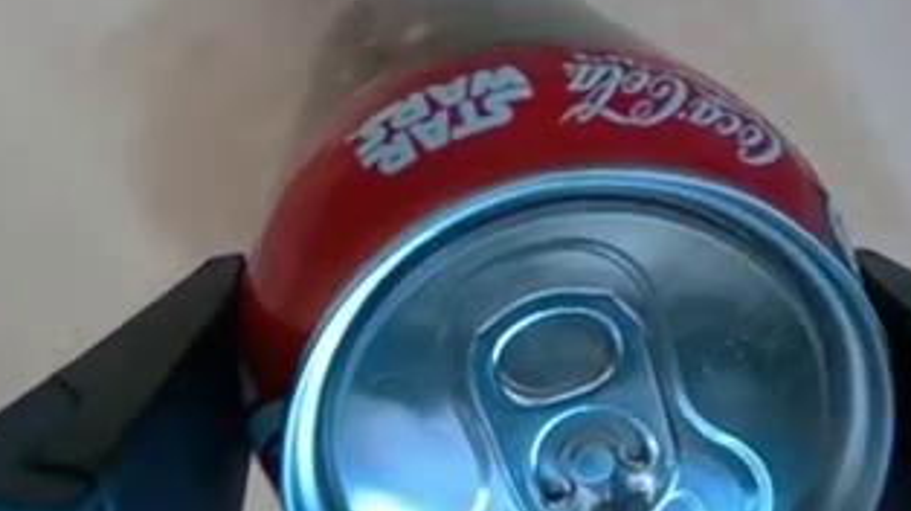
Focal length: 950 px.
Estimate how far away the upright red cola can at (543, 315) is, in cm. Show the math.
Physical size ≈ 5.8 cm
Edge pixels: (242, 315), (874, 315)
Apparent size = 874 - 242 = 632 px
Distance = focal length × physical size / apparent size = 950 × 5.8 / 632 = 8.7 cm
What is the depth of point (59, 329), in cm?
28.1
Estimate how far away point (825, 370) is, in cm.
8.5
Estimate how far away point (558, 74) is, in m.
0.09
